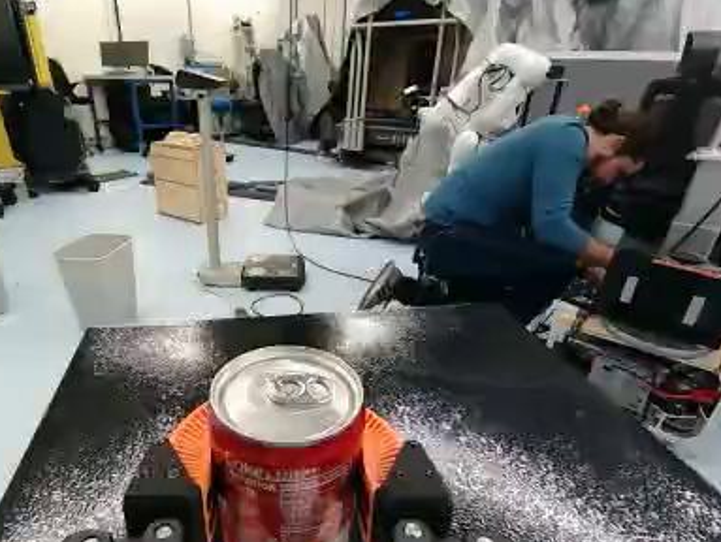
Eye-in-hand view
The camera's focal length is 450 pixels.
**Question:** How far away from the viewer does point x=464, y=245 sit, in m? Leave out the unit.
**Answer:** 1.8

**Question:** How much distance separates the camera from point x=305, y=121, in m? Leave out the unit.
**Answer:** 8.5

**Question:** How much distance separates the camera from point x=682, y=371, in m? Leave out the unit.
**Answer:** 1.5

